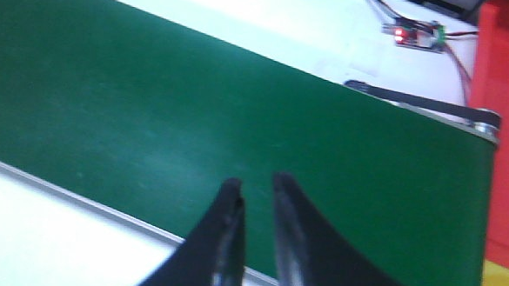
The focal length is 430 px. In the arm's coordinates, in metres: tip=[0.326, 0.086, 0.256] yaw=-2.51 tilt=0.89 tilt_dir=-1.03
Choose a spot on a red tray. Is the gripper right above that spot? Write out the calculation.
Red tray: at (503, 85)
Spot straight below the gripper: (236, 283)
Gap right in the picture ≈ 0.258 m
Gap up in the picture ≈ 0.180 m
Picture right, in the arm's axes = (cos(yaw), sin(yaw)) = (cos(-2.51), sin(-2.51)) = (-0.807, -0.590)
Picture up, in the arm's axes = (-sin(yaw), cos(yaw)) = (0.590, -0.807)
Move = gap right × picture right + gap up × picture up = 0.258 × (-0.807, -0.590) + 0.180 × (0.590, -0.807) = (-0.102, -0.297) m
Goal = tip + move = (0.326, 0.086) + (-0.102, -0.297) = (0.224, -0.211) m
Length of the move = √((-0.102)² + (-0.297)²) = 0.314 m
Lined up (within 0.02 m)? 0.314 ≥ 0.02, so no
